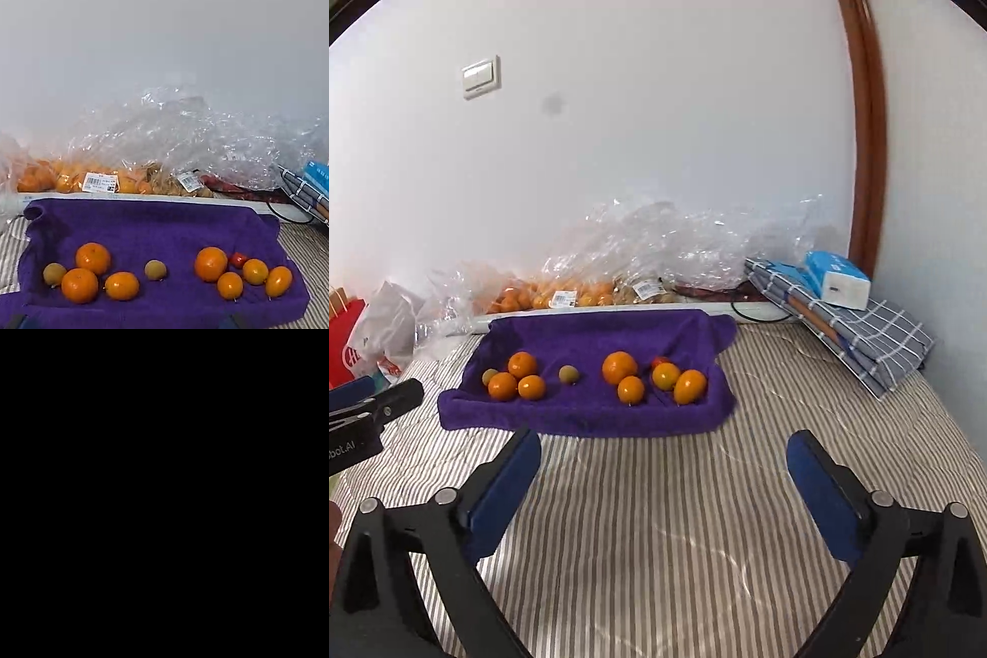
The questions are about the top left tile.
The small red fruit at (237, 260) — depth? Approx. 37.7 cm
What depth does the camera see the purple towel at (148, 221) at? Approx. 44.4 cm
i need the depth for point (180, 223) Approx. 45.4 cm
